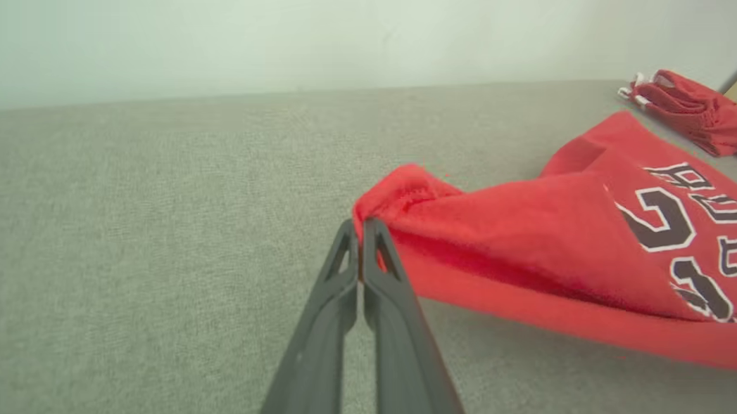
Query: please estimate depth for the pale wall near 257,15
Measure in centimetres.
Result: It's about 38.7 centimetres away.
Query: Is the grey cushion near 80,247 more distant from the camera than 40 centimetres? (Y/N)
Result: N
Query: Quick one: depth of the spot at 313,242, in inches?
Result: Close to 8.0 inches.
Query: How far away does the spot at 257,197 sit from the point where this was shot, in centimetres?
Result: Roughly 21.8 centimetres.
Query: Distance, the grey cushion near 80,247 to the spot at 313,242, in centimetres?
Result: Somewhere around 12.5 centimetres.
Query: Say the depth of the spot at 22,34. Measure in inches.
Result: The camera is 11.8 inches from the spot at 22,34.
